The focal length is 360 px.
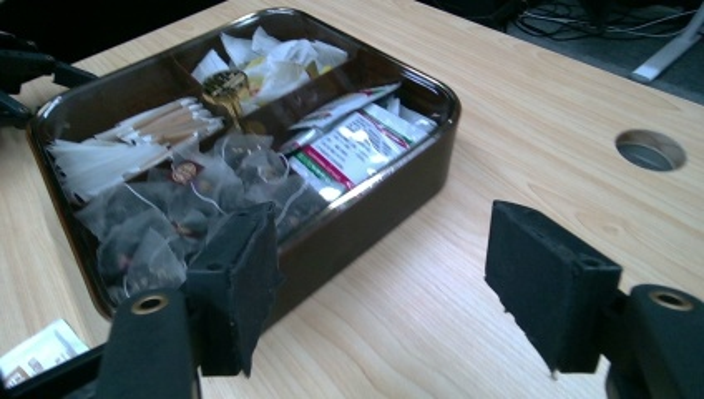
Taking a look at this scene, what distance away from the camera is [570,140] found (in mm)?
307

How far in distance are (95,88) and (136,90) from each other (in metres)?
0.032

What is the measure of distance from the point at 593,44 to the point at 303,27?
1.679m

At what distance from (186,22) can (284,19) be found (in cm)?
22.4

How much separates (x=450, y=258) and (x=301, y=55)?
0.722 feet

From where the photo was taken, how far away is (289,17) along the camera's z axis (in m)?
0.361

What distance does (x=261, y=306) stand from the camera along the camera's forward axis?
0.082m

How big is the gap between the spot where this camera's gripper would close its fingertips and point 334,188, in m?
0.122

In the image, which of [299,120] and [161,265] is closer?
[161,265]

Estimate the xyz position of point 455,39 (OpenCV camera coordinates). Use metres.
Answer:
(0.123, -0.189, 0.423)

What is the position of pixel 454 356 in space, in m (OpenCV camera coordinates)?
(0.059, 0.091, 0.208)

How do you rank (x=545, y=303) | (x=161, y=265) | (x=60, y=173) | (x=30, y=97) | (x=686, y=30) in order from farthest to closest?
(x=686, y=30) → (x=30, y=97) → (x=60, y=173) → (x=161, y=265) → (x=545, y=303)

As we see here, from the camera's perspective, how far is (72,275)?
260 mm

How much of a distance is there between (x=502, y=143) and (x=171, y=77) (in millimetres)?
308

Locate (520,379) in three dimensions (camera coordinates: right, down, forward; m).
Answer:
(0.093, 0.100, 0.198)

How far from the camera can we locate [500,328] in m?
0.216

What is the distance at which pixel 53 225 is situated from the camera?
291mm

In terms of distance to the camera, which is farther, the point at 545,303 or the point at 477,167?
the point at 477,167

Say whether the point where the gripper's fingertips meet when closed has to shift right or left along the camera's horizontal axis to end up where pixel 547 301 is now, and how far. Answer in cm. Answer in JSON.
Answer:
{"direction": "right", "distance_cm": 3.2}

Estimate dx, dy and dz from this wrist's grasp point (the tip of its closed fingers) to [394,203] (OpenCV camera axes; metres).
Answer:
(0.020, -0.004, 0.127)

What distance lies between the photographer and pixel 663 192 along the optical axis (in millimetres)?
267

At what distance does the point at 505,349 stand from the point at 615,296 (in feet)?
0.532

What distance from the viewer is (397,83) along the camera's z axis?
0.287 m

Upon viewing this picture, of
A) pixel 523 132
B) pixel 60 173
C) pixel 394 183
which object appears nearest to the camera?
pixel 394 183

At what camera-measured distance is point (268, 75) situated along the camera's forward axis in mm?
309

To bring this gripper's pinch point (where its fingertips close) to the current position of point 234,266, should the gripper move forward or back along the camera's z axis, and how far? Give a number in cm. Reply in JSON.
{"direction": "back", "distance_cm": 4.4}

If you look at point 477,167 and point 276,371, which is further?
point 477,167
